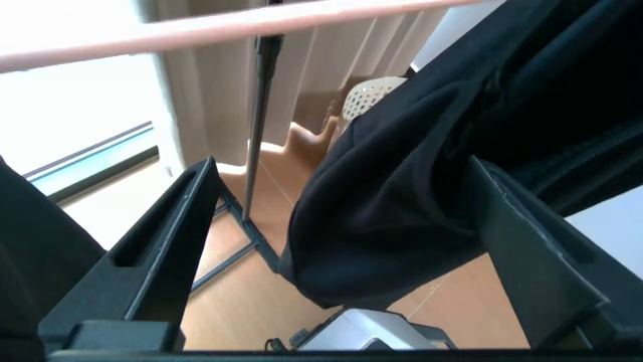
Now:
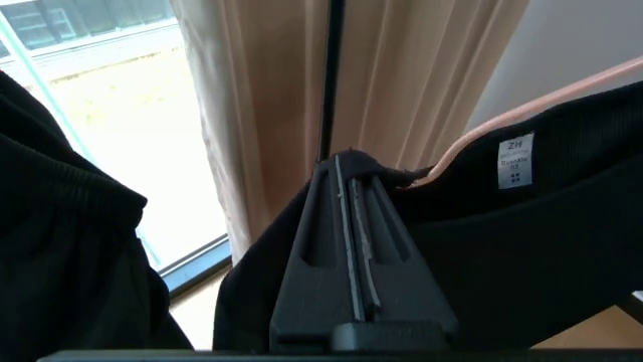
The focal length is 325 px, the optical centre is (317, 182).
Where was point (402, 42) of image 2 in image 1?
out of view
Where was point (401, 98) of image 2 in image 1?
out of view
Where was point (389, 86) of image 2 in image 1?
out of view
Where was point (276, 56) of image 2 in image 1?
out of view
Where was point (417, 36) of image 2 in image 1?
out of view
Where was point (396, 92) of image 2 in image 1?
out of view
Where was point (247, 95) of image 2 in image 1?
out of view
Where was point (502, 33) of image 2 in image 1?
out of view
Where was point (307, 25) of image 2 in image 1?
out of view
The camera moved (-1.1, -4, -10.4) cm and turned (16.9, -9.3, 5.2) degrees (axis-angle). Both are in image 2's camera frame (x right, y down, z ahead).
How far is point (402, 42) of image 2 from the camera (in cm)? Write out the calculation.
Same point in image 1: out of view, so can't triangulate
Estimated depth ≈ 77.0 cm
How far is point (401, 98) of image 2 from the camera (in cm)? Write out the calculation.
Same point in image 1: out of view, so can't triangulate
Estimated depth ≈ 90.6 cm
